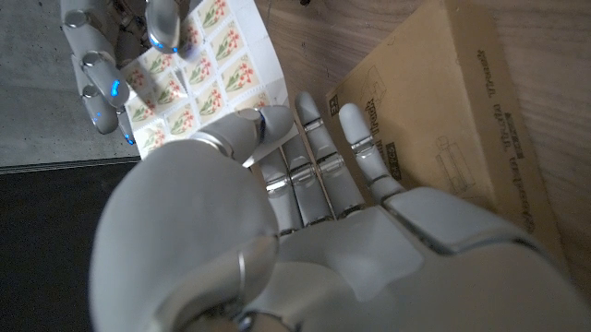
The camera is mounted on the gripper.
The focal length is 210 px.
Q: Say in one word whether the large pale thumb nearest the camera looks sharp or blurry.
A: Blurry
Q: Between the point at (71, 93) and the cardboard box at (462, 110), which is nearer the lens? Tell me briefly.
A: Should be the cardboard box at (462, 110).
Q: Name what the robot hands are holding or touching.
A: A sheet of floral stamps or stickers
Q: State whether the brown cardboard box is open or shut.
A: Shut
Q: Could you estimate how far the point at (379, 53) is from the camera? Tell me briefly.
A: Depth: 0.187 metres.
Q: Please estimate how far the cardboard box at (462, 110) lies from the point at (440, 19). Answer in a sentence.
A: The distance is about 0.061 metres.
